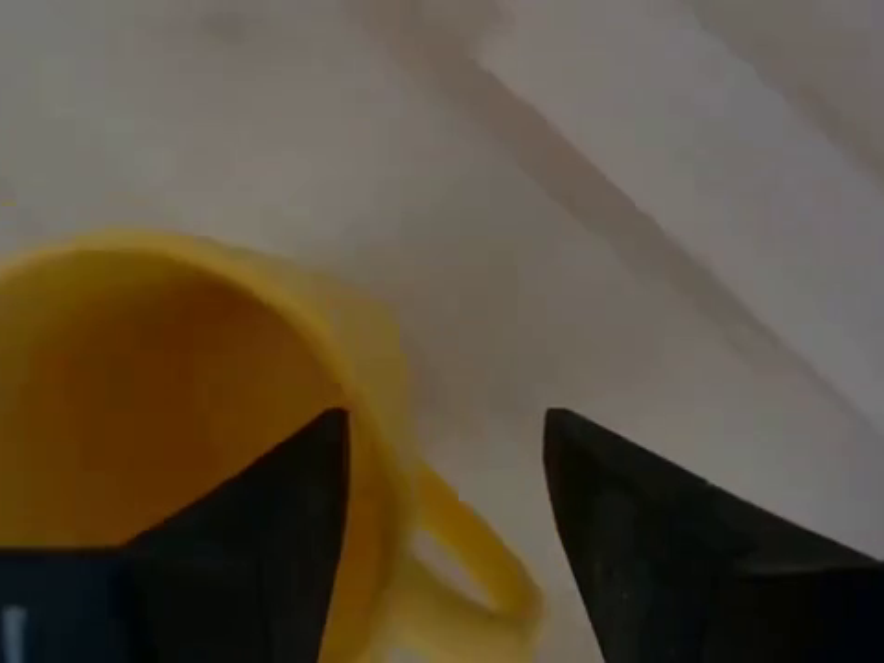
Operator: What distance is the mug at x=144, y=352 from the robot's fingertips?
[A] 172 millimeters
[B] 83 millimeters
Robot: B
